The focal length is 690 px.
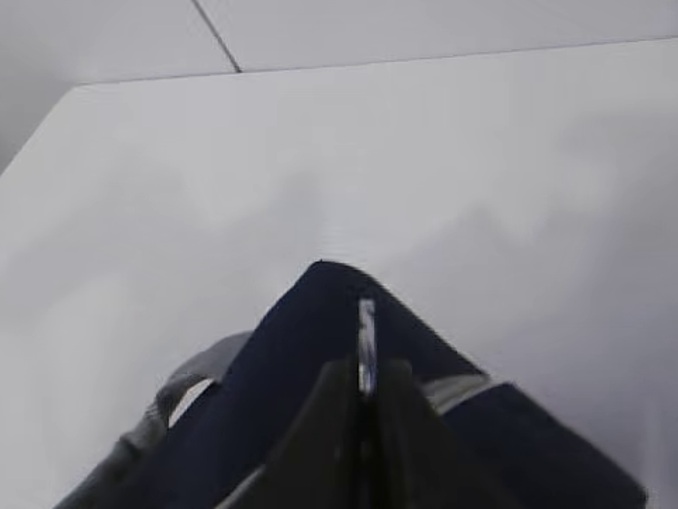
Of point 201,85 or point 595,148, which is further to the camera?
point 201,85

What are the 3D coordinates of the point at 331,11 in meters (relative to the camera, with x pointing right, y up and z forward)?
(-0.006, 0.207, 0.592)

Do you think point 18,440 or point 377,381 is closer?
point 377,381

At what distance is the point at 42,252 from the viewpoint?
2.078 feet

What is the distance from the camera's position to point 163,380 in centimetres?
48.4

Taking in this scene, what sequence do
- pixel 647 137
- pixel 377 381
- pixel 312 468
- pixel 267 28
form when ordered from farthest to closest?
pixel 267 28, pixel 647 137, pixel 377 381, pixel 312 468

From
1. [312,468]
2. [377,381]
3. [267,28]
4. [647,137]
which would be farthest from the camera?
[267,28]

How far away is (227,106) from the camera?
66.9 centimetres

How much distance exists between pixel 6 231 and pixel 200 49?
25.5cm

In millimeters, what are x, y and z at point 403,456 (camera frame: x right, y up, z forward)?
(8, -25, 85)

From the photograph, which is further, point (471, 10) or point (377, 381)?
point (471, 10)

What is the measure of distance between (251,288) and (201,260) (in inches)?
2.46

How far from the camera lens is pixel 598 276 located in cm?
40.3

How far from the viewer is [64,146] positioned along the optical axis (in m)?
0.74

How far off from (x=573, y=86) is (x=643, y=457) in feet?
0.92

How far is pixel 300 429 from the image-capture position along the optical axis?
3.65 inches

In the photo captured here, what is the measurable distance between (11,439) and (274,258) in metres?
0.22

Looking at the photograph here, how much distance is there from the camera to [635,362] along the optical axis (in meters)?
0.36

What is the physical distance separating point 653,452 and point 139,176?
1.627 feet

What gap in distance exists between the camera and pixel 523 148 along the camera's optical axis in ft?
1.61

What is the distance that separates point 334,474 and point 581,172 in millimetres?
417

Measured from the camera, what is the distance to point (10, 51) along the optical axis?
0.81 m

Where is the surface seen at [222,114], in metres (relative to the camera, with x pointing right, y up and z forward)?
(-0.110, 0.133, 0.663)
